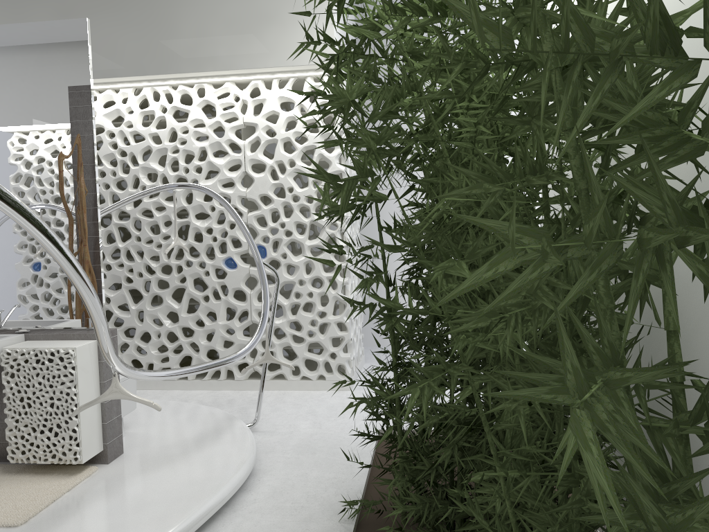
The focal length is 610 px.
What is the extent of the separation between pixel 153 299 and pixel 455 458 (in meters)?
5.24

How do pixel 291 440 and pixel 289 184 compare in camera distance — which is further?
pixel 289 184

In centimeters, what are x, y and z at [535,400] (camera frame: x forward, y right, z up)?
(70, 21, -15)

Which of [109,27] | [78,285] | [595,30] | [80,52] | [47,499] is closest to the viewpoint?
[595,30]

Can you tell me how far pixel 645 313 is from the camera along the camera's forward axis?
7.96 feet

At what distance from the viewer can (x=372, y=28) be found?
8.49 ft

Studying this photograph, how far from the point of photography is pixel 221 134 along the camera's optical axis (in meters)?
8.46

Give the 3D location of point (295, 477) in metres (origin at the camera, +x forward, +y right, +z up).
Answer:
(4.02, -0.39, -1.38)

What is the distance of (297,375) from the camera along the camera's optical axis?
246 inches

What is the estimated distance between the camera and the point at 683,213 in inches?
25.0

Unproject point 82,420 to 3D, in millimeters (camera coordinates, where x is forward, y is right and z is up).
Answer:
(3705, -1644, -934)

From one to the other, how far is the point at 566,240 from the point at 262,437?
4511 millimetres

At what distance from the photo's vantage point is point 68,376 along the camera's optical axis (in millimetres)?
3646

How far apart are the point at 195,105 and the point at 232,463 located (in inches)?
147

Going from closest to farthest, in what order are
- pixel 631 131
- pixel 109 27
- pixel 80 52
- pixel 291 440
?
1. pixel 631 131
2. pixel 80 52
3. pixel 291 440
4. pixel 109 27

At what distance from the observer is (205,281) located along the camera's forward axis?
20.5 feet

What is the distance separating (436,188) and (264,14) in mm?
4158

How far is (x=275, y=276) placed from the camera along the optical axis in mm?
5009

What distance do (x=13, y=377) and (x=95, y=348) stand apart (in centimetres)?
50

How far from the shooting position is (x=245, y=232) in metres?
5.08

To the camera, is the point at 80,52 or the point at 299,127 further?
the point at 299,127

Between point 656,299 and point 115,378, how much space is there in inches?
95.1

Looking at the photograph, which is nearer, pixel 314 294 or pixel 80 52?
pixel 80 52
